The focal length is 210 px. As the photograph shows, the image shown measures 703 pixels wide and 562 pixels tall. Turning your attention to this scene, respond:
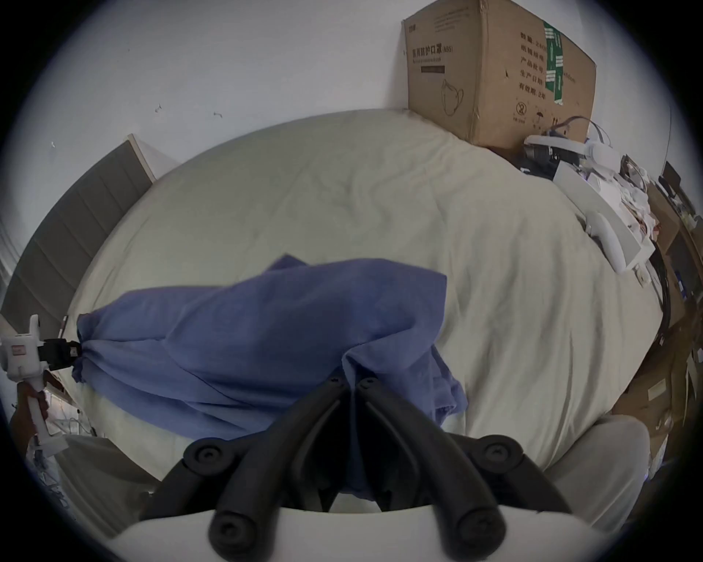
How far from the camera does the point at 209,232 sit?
0.268 metres

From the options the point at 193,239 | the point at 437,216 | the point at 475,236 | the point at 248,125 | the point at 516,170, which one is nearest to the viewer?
the point at 475,236

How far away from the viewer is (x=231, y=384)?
13.7 cm

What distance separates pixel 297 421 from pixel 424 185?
312mm

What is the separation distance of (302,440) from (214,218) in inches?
14.00

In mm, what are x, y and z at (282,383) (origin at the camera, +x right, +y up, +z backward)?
(-51, -76, -137)

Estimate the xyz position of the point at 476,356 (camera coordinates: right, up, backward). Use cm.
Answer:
(9.8, -5.9, -13.8)

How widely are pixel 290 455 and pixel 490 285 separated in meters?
0.202

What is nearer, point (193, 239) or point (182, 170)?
point (193, 239)

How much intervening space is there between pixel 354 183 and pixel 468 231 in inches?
6.89

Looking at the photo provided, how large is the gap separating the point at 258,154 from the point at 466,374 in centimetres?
63.1

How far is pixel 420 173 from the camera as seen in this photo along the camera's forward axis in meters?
0.298

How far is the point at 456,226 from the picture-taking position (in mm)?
219

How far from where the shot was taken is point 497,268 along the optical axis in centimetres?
18.1

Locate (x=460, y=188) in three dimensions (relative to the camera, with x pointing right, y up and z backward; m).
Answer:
(0.165, 0.141, -0.268)

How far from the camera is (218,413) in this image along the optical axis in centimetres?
12.1

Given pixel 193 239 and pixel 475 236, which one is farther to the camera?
pixel 193 239

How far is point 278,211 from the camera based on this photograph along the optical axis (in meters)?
0.268

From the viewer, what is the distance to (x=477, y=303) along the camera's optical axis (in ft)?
0.534

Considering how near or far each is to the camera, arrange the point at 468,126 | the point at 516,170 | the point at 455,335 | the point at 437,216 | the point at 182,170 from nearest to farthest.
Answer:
1. the point at 455,335
2. the point at 437,216
3. the point at 516,170
4. the point at 468,126
5. the point at 182,170

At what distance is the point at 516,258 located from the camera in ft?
0.609

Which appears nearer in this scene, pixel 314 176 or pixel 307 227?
pixel 307 227

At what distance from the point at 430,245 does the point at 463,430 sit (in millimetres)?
173
